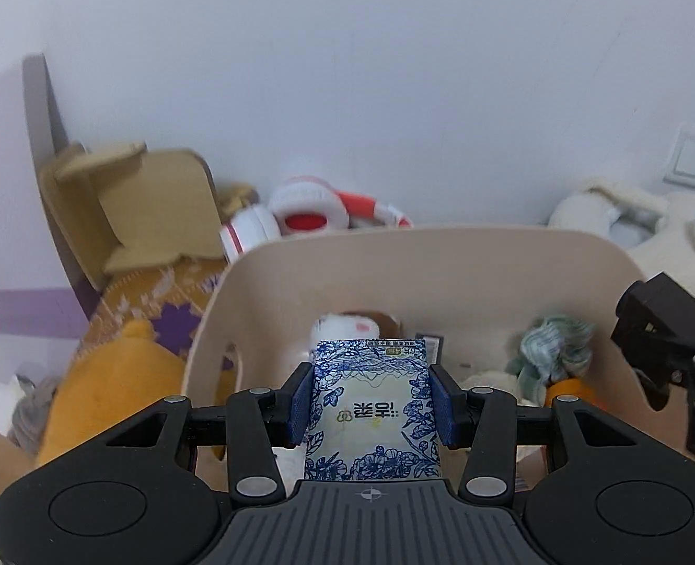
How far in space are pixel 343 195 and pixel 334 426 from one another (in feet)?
1.113

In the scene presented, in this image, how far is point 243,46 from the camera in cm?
32.2

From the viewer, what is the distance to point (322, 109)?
0.370 meters

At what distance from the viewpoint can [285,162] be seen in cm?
41.4

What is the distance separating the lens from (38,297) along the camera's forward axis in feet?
1.375

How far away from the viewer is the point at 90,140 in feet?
1.250

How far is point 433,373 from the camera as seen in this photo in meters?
0.131

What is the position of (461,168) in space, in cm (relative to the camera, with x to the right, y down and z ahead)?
(12.6, -12.8, 41.1)

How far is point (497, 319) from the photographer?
0.312 meters

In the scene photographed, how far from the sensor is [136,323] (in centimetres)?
24.8

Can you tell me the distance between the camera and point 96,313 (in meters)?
0.385

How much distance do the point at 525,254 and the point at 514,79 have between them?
200 mm

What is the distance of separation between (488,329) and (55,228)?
1.588 feet

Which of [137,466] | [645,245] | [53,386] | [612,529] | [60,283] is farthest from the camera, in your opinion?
[53,386]

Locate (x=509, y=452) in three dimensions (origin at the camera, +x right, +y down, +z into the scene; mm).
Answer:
(32, 35, 69)

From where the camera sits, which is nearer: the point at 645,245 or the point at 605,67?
the point at 645,245

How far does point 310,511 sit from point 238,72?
0.392 m

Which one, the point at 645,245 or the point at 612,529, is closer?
the point at 612,529

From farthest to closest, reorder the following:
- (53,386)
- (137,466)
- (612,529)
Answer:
(53,386) > (137,466) > (612,529)

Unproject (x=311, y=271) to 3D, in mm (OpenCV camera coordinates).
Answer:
(-26, -8, 280)

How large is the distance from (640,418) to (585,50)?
1.170 ft

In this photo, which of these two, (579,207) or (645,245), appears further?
(579,207)

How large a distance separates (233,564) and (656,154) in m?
0.561
